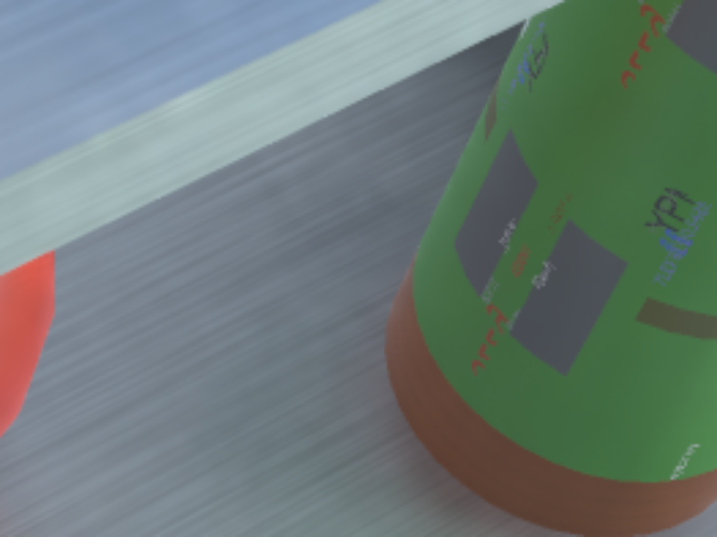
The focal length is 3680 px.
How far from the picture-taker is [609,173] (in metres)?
0.491

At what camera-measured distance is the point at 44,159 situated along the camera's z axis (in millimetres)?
250

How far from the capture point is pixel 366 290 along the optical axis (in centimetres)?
56.2

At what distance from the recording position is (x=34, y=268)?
1.561ft

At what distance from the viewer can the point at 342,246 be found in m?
0.566
